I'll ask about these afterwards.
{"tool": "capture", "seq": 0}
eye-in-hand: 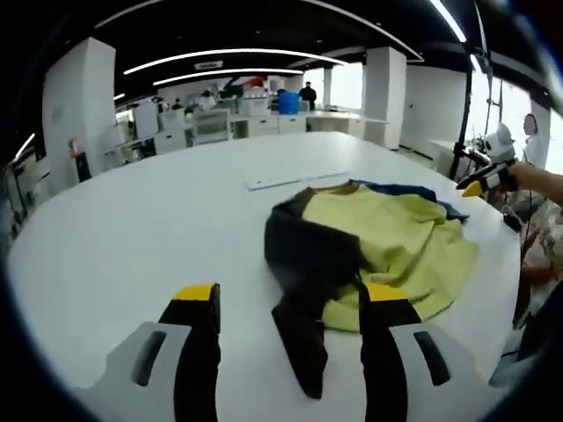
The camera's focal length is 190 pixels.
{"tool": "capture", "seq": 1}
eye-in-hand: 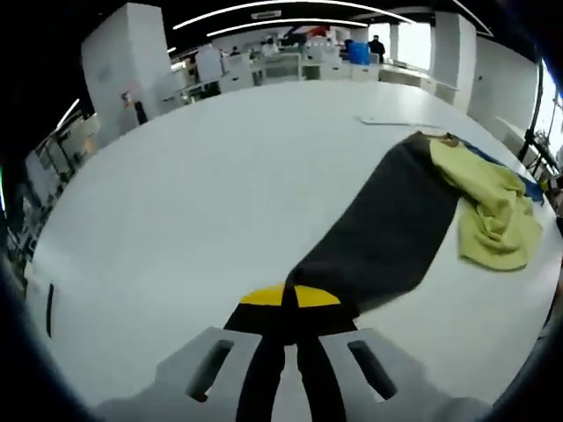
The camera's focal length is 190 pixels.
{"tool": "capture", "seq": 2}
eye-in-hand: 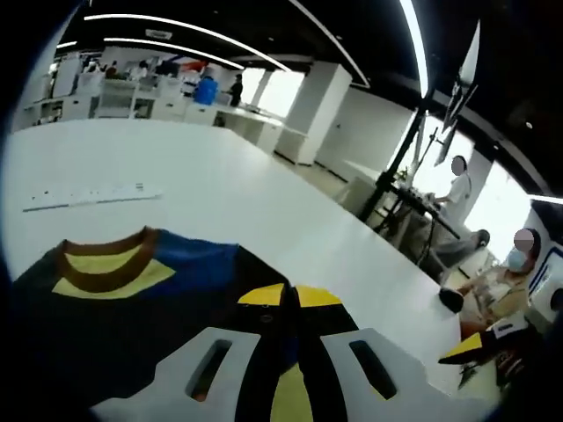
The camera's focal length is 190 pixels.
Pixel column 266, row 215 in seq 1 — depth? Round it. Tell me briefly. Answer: Close to 21 cm.
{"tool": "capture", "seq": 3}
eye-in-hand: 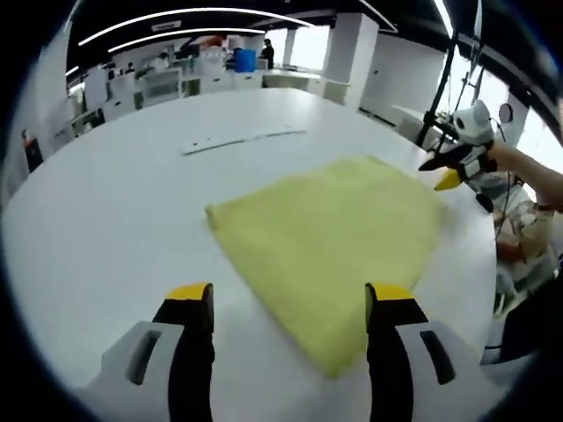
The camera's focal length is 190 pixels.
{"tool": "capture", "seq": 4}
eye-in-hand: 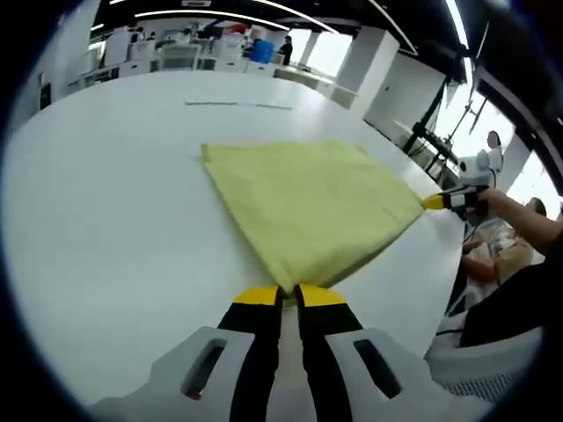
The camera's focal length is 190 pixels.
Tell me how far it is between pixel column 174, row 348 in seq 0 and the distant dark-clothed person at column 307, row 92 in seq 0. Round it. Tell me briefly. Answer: Looks like 466 cm.
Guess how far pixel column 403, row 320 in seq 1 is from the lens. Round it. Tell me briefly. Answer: Estimated at 12 cm.
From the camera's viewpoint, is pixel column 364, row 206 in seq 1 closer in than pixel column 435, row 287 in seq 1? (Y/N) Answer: N
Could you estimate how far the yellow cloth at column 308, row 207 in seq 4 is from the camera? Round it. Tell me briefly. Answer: It's about 20 cm away.
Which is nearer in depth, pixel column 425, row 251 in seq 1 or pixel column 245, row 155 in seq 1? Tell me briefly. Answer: The closer one is pixel column 425, row 251 in seq 1.
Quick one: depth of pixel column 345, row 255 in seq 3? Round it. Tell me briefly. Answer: Pixel column 345, row 255 in seq 3 sits about 19 cm away.
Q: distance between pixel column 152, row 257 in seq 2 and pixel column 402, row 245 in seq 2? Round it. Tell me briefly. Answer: Looks like 196 cm.
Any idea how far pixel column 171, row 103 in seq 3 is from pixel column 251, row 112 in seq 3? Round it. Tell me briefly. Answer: Best guess: 41 cm.
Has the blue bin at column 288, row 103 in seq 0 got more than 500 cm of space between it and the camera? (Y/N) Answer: N
